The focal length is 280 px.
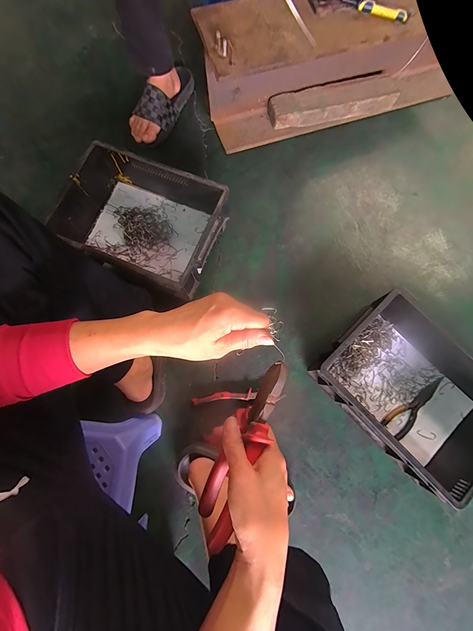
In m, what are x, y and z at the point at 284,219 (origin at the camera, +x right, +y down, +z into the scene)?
(0.127, -0.254, 0.727)

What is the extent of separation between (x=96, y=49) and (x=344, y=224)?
3.100 ft

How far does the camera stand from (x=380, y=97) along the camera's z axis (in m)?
0.746

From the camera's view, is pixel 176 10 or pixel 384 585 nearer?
pixel 384 585

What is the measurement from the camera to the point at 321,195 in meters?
0.740

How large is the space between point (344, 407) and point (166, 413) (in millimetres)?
394

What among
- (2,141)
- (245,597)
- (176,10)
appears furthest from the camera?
(176,10)

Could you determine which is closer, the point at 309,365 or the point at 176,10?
the point at 309,365

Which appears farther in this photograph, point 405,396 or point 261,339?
point 405,396

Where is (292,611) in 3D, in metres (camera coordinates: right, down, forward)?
(0.059, 0.313, 0.291)

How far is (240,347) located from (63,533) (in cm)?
28.0

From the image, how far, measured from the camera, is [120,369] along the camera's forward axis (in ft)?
1.626

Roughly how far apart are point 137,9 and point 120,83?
0.537 ft

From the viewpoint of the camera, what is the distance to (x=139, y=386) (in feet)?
1.760

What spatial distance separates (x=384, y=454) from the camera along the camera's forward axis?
1.949ft

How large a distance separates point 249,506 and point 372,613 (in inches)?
23.10

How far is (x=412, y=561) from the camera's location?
0.553m

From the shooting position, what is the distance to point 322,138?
2.594ft

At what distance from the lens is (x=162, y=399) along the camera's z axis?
590 mm

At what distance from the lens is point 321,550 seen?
550 millimetres

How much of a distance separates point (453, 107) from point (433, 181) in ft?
0.832

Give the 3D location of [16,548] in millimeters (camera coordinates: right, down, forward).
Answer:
(-213, 226, 268)

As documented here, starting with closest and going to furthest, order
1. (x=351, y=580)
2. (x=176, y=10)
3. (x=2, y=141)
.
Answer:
(x=351, y=580)
(x=2, y=141)
(x=176, y=10)
